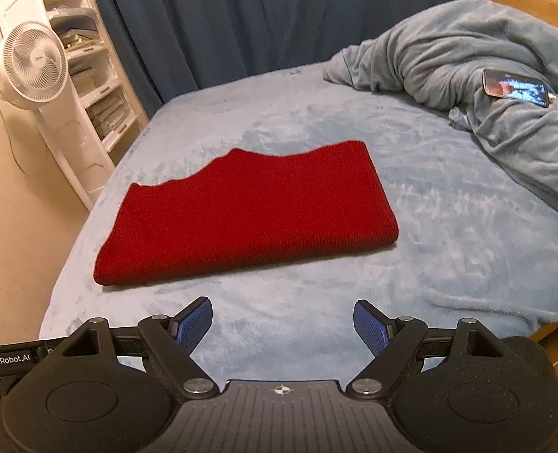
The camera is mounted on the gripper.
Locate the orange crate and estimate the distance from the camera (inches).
I don't see an orange crate.
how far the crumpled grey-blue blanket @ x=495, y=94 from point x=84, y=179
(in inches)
59.5in.
